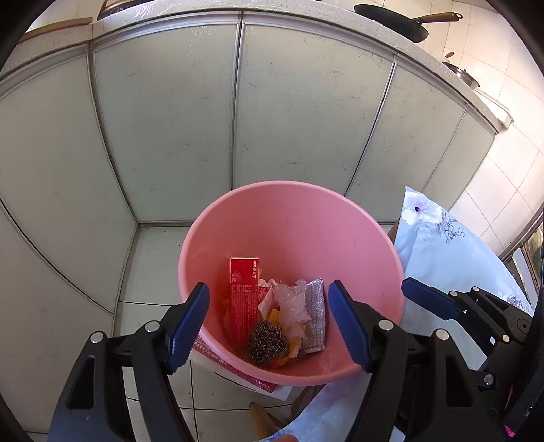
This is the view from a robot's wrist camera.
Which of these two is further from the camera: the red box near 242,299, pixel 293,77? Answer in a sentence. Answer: Checking the red box near 242,299 against pixel 293,77, the farther from the camera turns out to be pixel 293,77.
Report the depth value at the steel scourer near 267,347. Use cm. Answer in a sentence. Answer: The camera is separated from the steel scourer near 267,347 by 23.9 centimetres.
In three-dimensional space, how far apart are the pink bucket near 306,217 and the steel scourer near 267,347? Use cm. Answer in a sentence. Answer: A string stretched from the pink bucket near 306,217 to the steel scourer near 267,347 would measure 18.1 centimetres.
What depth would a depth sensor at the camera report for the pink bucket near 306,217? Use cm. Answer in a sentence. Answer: Seen from the camera, the pink bucket near 306,217 lies at a depth of 28.4 centimetres.
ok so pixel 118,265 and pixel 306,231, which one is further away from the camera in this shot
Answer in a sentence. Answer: Ranking pixel 118,265 and pixel 306,231 by depth, the farther comes out as pixel 118,265.
